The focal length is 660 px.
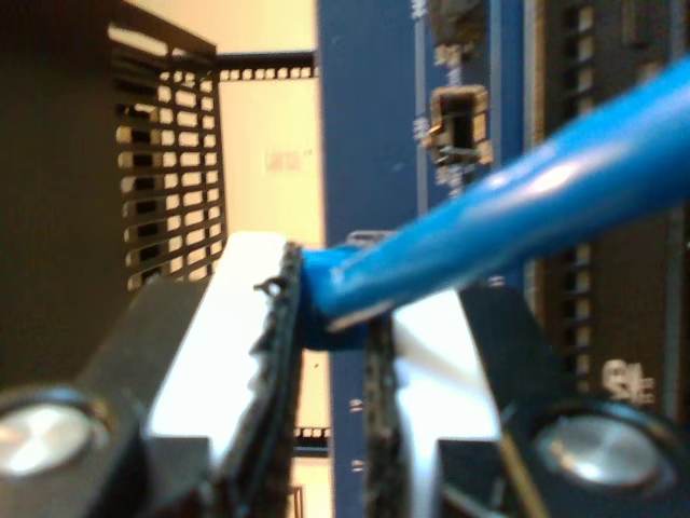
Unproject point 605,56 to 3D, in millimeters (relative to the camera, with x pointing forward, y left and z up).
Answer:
(123, -47, 37)

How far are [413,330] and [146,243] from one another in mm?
340

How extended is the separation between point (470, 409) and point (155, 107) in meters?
0.383

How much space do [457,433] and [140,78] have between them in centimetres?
37.6

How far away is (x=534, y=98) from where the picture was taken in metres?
0.126

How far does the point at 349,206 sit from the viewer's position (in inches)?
5.64

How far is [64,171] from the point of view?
1.012 ft

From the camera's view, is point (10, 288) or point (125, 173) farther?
point (125, 173)

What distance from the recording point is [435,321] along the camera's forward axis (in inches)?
3.35

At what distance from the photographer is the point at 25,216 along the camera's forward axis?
280mm

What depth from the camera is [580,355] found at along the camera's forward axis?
0.433 feet

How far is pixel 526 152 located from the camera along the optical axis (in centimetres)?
13.5

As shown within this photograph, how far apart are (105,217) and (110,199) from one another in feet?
0.040

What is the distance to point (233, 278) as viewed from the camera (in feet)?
0.307

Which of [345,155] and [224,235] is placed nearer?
[345,155]

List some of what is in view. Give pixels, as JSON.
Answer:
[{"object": "cable", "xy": [507, 221]}]

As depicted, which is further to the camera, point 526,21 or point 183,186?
point 183,186

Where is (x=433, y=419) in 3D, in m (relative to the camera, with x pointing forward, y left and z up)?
(0.067, -0.008, -0.016)
